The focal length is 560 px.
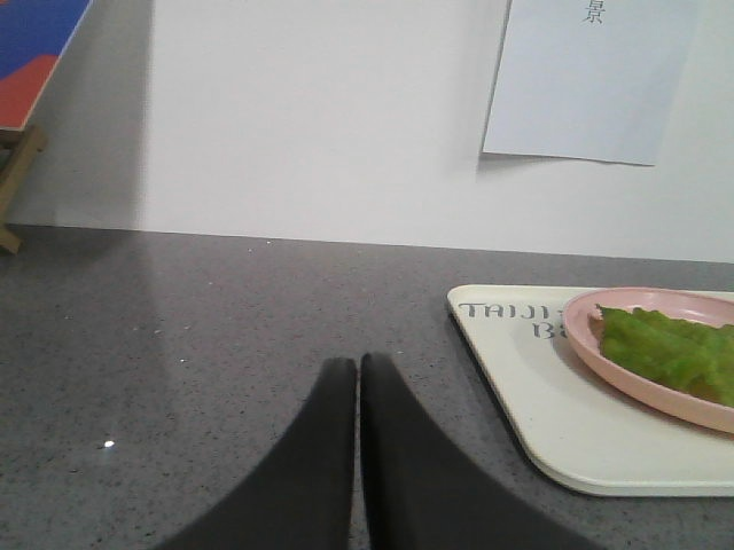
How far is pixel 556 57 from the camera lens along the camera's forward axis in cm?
61.5

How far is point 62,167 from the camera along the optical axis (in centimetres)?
66.5

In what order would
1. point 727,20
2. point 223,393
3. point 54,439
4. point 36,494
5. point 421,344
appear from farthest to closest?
point 727,20 → point 421,344 → point 223,393 → point 54,439 → point 36,494

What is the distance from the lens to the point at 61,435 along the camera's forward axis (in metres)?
0.30

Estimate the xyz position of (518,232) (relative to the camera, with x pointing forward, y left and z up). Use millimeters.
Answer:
(682, -200, 22)

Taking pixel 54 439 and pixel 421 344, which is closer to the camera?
pixel 54 439

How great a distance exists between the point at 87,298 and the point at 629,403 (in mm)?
422

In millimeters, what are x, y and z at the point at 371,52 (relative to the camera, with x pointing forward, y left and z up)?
(625, -20, 218)

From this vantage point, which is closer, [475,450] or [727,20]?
[475,450]

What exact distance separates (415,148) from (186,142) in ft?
0.87

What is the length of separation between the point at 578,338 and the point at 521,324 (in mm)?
78

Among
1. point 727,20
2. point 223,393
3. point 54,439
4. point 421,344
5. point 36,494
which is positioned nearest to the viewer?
point 36,494

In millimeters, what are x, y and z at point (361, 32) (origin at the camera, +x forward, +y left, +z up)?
(619, -10, 237)

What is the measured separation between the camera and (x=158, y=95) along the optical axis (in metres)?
0.64

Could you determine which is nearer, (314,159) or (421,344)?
(421,344)

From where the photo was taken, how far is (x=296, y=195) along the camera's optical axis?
2.212ft

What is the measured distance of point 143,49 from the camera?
2.046ft

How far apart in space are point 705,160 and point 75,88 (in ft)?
2.36

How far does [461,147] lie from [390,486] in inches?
24.13

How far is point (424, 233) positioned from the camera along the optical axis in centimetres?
68.6

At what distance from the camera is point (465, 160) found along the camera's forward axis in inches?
25.91

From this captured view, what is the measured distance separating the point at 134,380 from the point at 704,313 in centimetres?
44.8

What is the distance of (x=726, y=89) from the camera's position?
0.63 metres
